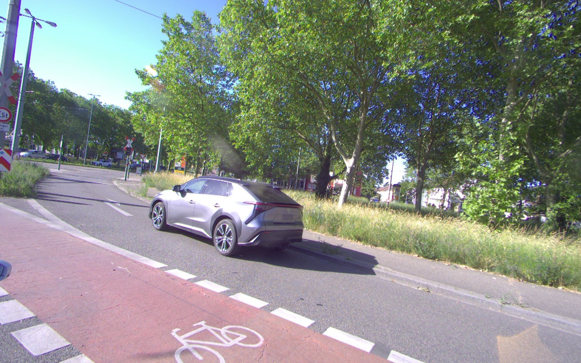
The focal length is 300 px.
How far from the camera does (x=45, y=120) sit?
60524mm

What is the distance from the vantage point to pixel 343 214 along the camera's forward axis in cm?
1087

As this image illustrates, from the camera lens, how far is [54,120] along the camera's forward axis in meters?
67.0

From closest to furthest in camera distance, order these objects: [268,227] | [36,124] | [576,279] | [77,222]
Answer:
[268,227] < [576,279] < [77,222] < [36,124]

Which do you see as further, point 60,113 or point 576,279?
point 60,113

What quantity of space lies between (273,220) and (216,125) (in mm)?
20738

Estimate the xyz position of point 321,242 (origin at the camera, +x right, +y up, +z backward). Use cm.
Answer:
(77, -131, -765)

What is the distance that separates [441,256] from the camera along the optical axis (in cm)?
786

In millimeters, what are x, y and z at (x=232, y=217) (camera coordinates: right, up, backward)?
(-1206, -539, -6066)

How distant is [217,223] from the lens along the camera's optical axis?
641 centimetres

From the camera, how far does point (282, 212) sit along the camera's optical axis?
5827mm

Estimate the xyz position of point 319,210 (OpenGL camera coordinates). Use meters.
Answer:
(1.10, -0.78, -11.76)

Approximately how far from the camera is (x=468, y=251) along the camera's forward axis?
7.58m

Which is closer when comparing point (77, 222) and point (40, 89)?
point (77, 222)

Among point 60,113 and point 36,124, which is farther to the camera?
point 60,113

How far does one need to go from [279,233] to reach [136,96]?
21222 mm

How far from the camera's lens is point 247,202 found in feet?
20.0

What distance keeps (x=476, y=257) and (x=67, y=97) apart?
85558 mm

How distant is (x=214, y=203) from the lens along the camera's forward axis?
6571mm

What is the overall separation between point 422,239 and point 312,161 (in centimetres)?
4875

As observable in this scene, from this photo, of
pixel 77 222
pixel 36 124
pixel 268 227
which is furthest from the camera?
pixel 36 124

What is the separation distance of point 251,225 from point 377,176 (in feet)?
181

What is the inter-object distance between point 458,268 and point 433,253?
636 millimetres
